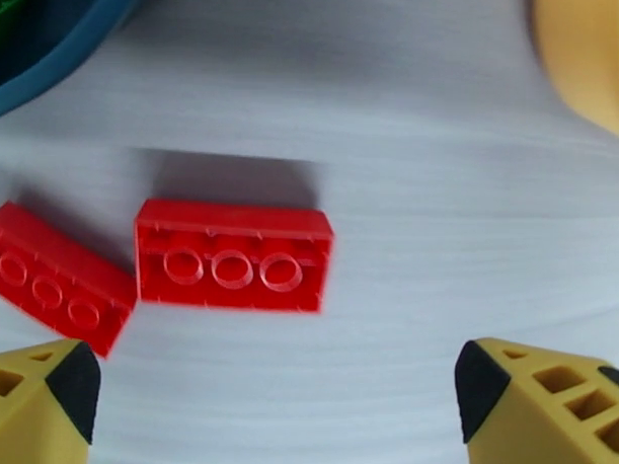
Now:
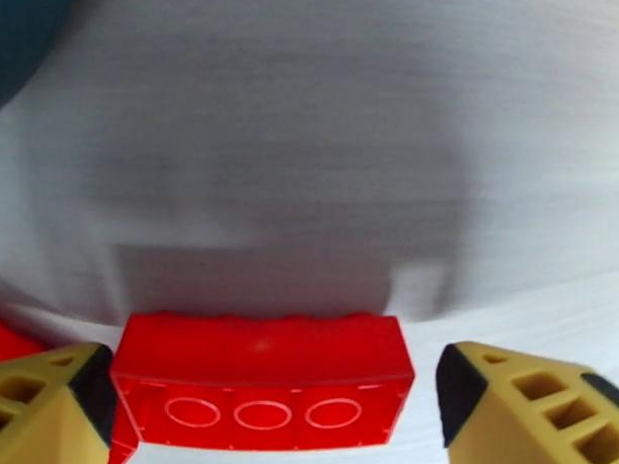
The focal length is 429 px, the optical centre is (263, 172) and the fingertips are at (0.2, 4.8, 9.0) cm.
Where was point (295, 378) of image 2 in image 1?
[256, 227]
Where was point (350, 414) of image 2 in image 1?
[292, 276]
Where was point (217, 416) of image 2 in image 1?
[199, 271]
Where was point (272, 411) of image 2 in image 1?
[238, 267]
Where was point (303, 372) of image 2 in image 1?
[261, 225]
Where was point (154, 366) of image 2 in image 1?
[163, 213]
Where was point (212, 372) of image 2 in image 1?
[202, 220]
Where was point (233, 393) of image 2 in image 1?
[214, 238]
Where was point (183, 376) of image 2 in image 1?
[183, 220]
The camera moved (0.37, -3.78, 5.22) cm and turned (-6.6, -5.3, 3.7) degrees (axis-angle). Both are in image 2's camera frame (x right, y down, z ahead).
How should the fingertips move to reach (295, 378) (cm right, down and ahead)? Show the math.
In image 1: (256, 227)
Lens distortion: too large to triangulate
Estimated depth ~ 7.6 cm
Right of the camera ~ 0.6 cm
Down from the camera ~ 4.0 cm
From the fingertips = (right, down, depth) - fingertips = (0.6, 4.0, 7.6) - (0.2, 4.8, 9.0) = (0.4, -0.8, -1.4) cm
Between the fingers? maybe
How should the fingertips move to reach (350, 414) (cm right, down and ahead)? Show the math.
In image 1: (292, 276)
Lens distortion: too large to triangulate
Estimated depth ~ 8.2 cm
Right of the camera ~ 1.9 cm
Down from the camera ~ 5.4 cm
From the fingertips = (right, down, depth) - fingertips = (1.9, 5.4, 8.2) - (0.2, 4.8, 9.0) = (1.7, 0.6, -0.8) cm
Between the fingers? yes
